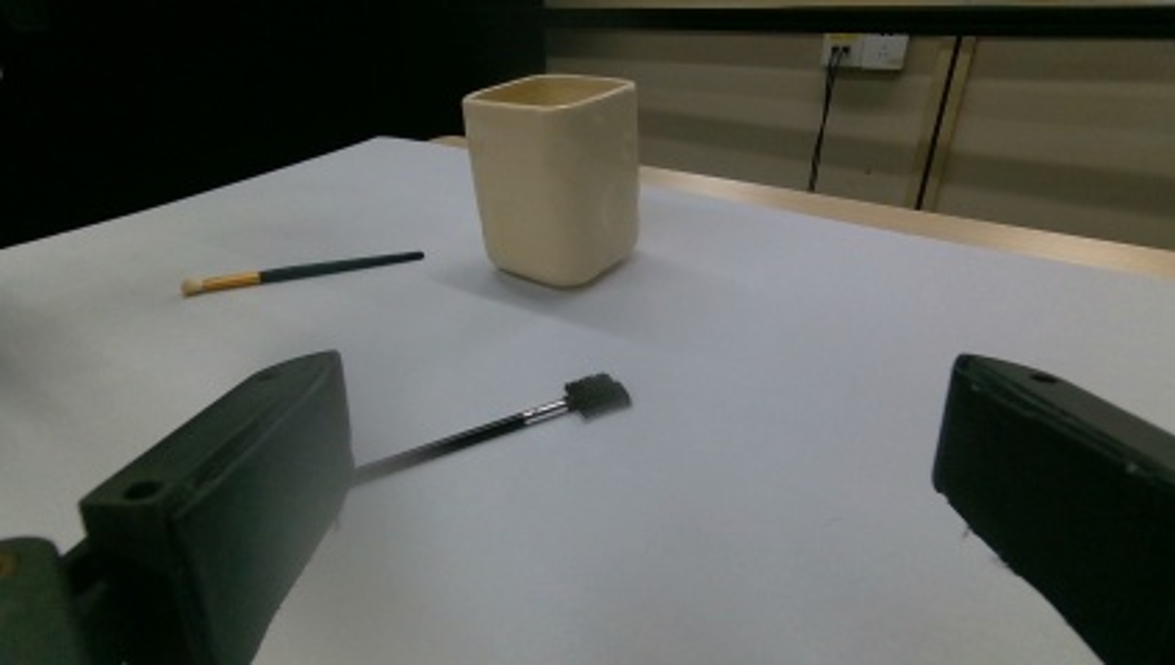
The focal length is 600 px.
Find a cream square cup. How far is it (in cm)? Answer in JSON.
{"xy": [552, 120], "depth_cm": 31.1}
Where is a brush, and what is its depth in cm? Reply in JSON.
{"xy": [594, 394], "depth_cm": 28.2}
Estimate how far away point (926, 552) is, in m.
0.20
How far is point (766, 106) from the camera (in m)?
1.48
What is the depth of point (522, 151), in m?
0.33
